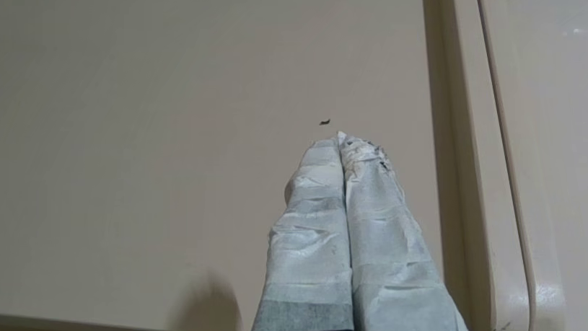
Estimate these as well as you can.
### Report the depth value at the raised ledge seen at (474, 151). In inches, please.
Close to 9.8 inches.

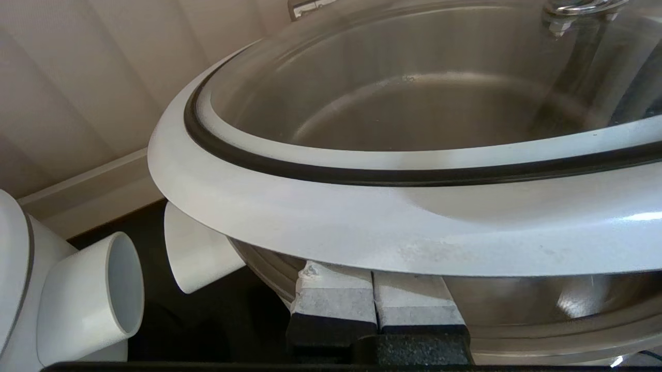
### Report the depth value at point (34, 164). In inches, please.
Close to 15.2 inches.

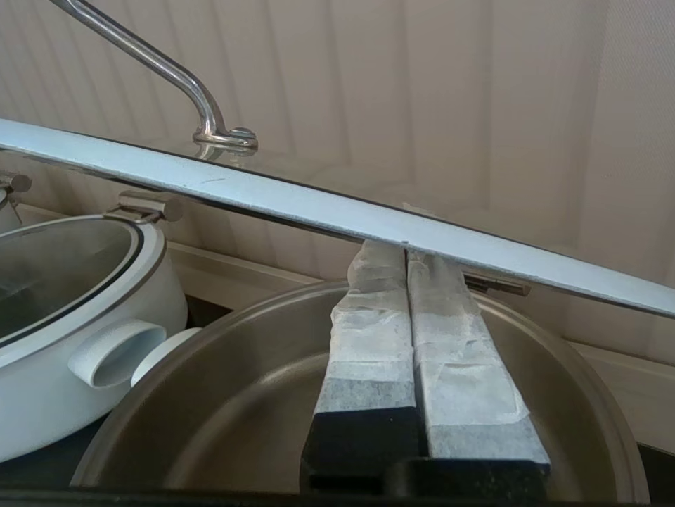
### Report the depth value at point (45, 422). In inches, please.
Close to 17.0 inches.

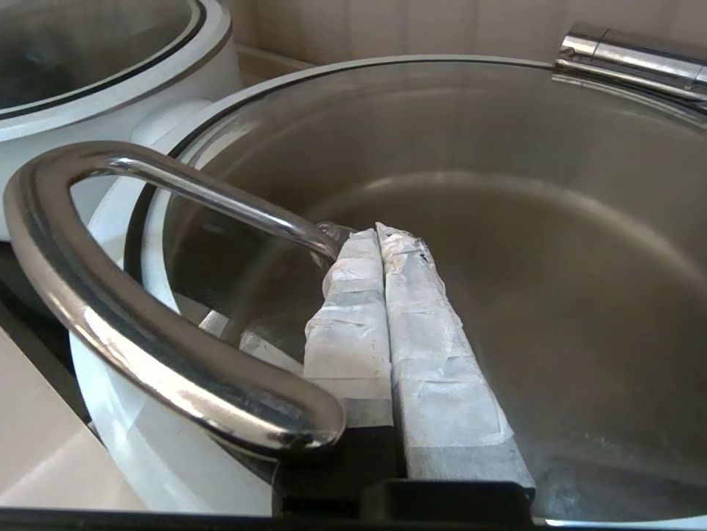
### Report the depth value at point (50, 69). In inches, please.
Close to 19.9 inches.

